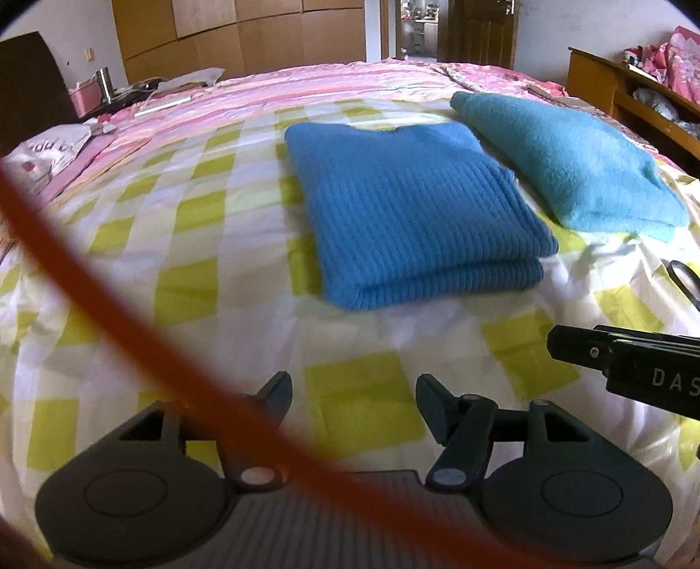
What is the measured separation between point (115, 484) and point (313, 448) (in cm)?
11.5

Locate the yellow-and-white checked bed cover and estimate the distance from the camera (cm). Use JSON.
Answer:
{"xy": [197, 245], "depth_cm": 25.8}

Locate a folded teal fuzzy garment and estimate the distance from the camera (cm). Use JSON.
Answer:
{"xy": [569, 158], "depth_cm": 24.3}

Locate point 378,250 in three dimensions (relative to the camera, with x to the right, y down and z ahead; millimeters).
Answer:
(15, -32, 193)

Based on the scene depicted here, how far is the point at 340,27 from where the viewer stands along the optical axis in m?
1.59

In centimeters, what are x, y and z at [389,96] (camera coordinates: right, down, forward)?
(7.5, -42.5, 57.0)

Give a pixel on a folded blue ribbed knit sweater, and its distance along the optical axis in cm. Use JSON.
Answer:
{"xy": [416, 210], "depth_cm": 20.6}

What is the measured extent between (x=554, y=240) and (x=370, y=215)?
0.13 meters

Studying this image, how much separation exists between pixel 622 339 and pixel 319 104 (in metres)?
0.60

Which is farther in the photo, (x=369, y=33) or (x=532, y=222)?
(x=369, y=33)

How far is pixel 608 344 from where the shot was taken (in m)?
0.11

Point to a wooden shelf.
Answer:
(630, 88)

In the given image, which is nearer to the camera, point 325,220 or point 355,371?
point 355,371

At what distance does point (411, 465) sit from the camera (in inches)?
5.69

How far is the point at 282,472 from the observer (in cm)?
6.0

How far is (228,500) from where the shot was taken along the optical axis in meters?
0.05

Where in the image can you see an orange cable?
(110, 298)

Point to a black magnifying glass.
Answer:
(685, 285)

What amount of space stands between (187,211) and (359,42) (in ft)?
7.26

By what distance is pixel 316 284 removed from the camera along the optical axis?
0.22 meters

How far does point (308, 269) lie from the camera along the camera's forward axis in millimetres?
232

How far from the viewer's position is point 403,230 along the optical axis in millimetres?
199

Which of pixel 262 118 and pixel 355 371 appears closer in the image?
pixel 355 371
